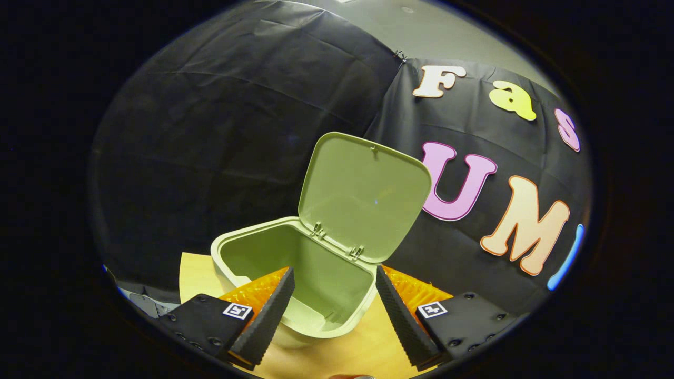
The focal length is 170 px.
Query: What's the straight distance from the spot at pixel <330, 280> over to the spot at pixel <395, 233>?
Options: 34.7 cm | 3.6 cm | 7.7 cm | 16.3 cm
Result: 16.3 cm
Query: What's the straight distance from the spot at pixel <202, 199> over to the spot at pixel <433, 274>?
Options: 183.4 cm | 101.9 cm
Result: 101.9 cm
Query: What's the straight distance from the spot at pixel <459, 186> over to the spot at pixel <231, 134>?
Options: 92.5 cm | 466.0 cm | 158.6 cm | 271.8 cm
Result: 92.5 cm
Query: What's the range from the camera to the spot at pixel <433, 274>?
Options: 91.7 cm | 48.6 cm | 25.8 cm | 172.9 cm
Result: 48.6 cm
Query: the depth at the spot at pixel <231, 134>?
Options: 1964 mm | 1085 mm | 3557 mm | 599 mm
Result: 599 mm
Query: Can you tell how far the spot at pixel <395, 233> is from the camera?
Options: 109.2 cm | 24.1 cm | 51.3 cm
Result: 24.1 cm
